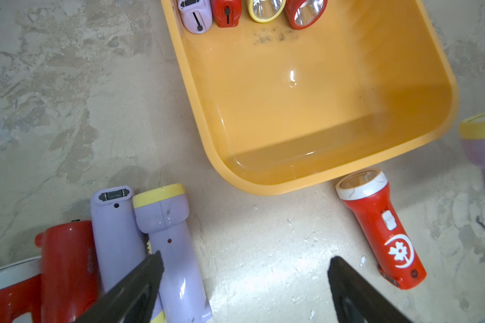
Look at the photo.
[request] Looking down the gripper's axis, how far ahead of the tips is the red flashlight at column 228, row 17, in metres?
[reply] roughly 0.204 m
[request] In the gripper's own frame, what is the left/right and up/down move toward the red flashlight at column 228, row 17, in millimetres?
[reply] left 23 mm, up 131 mm
